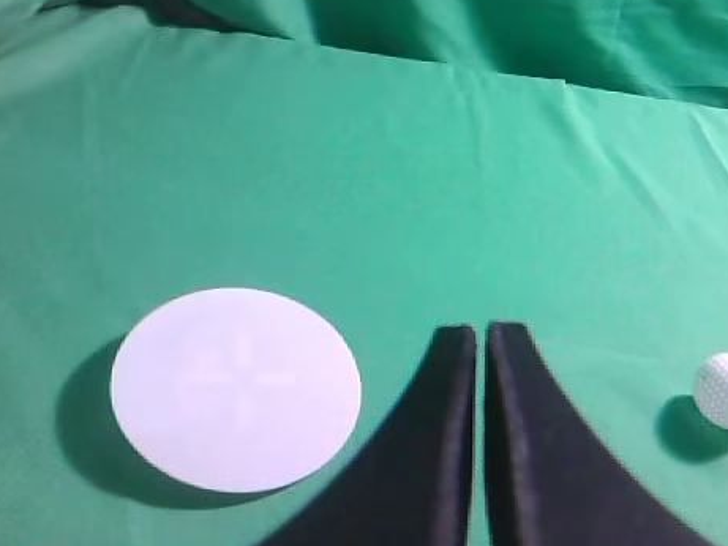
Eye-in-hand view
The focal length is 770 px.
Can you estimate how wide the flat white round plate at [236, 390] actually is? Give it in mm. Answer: 116 mm.
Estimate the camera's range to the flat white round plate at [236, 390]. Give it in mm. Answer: 376 mm.
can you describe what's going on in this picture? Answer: a gripper with two dark fingers is reaching in from the bottom over a green cloth. there's a flat white disc on the left and a rounded white object partly cut off at the right edge. nothing seems to be held between the fingers.
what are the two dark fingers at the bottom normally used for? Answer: they're used for gripping and picking things up.
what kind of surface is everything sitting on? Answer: it's all on a green cloth with a few creases in it.
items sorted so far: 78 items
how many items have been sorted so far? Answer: 78 items have been sorted so far.
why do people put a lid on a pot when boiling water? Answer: the lid traps heat so the water boils faster.
